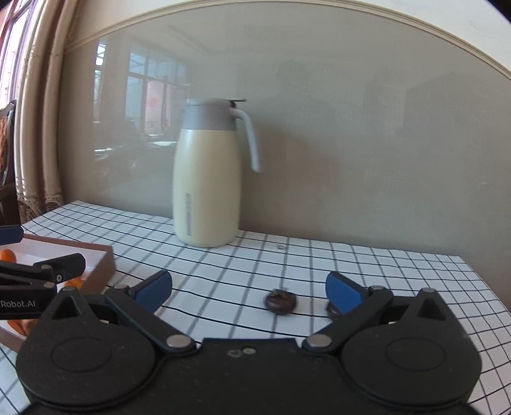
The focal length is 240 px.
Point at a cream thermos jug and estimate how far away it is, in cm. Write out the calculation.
Pixel: (206, 196)
Endpoints: (211, 247), (221, 98)
Apparent span = √((221 − 211)² + (247 − 98)²) = 149 px
Real span ≈ 26.8 cm
Distance from the camera = focal length × real span ÷ apparent span = 240 × 26.8 ÷ 149 = 43.2 cm
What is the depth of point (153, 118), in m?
0.52
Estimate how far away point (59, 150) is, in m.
0.61
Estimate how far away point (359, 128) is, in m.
0.44
